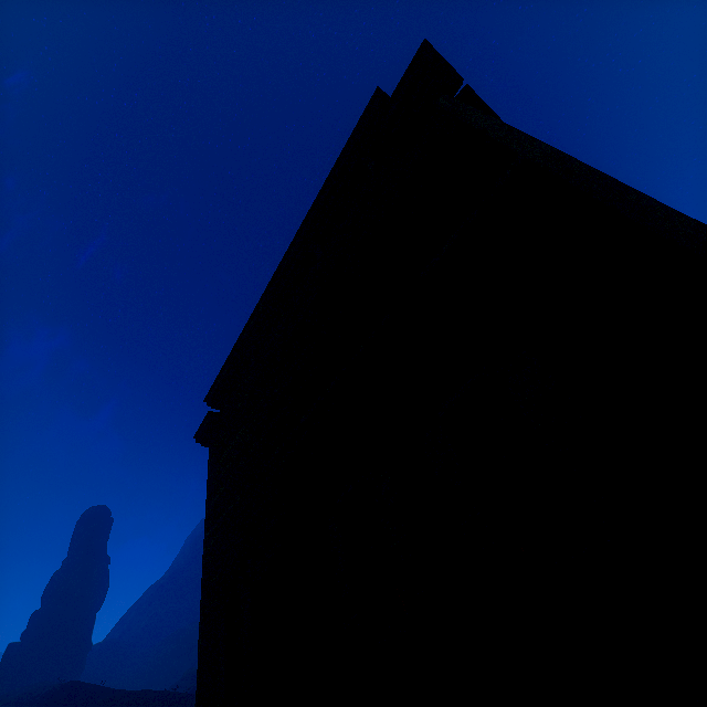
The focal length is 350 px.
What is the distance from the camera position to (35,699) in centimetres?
3772

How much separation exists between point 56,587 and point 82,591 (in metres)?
4.17

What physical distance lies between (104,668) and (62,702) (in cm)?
4331

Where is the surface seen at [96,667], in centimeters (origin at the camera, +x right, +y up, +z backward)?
(-4714, -5768, -6488)

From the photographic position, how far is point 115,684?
202ft

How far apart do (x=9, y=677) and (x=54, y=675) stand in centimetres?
557

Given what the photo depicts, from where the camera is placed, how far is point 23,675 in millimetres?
50188

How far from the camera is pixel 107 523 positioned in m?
69.5

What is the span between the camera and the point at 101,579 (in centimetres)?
6322

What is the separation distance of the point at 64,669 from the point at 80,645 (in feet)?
9.57

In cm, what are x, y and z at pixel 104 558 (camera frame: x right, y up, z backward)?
(-4616, -3797, -6550)

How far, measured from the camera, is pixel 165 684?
5919cm

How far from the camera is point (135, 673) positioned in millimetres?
63781

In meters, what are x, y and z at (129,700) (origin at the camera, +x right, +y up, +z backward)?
(-20.29, -31.51, -32.06)

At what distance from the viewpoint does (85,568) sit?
61.5 m

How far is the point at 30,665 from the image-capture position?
51125 mm
